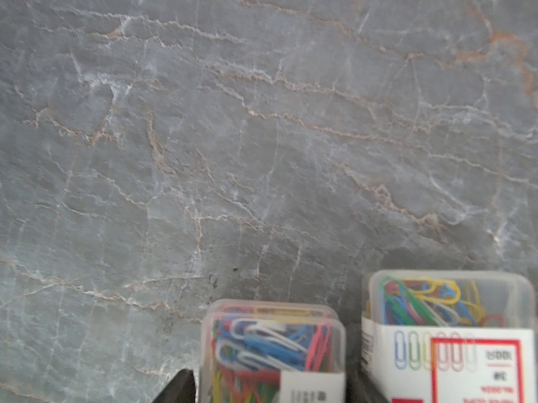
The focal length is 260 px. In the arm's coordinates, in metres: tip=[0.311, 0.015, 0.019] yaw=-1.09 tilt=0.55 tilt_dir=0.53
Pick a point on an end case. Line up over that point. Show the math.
End case: at (264, 342)
Where the gripper would land: (271, 378)
Offset right in the image ≈ -0.002 m
Offset up in the image ≈ 0.017 m
Image right, in the arm's axes = (cos(yaw), sin(yaw)) = (cos(-1.09), sin(-1.09)) = (0.462, -0.887)
Image up, in the arm's axes = (-sin(yaw), cos(yaw)) = (0.887, 0.462)
Move = offset right × image right + offset up × image up = -0.002 × (0.462, -0.887) + 0.017 × (0.887, 0.462) = (0.014, 0.010) m
New position = tip + move = (0.311, 0.015) + (0.014, 0.010) = (0.325, 0.025) m
Length of the move = √(0.014² + 0.010²) = 0.017 m
Lined up before the move (within 0.02 m)? 0.017 < 0.02, so yes
